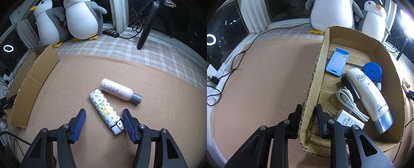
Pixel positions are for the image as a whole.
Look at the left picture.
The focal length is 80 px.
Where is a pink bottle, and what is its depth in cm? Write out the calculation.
Pixel: (119, 92)
Endpoints: (100, 83), (141, 100)
Size in pixels = √((141 − 100)² + (100 − 83)²) = 44 px
True size ≈ 7.1 cm
Distance = focal length × true size ÷ size in pixels = 80 × 7.1 ÷ 44 = 12.9 cm
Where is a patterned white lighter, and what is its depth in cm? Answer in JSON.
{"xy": [104, 108], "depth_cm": 11.8}
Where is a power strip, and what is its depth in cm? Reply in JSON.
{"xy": [111, 32], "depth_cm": 22.9}
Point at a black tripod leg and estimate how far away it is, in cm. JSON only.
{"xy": [146, 29], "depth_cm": 13.7}
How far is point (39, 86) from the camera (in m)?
0.169
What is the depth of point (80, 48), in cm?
22.3
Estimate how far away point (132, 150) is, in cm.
9.4
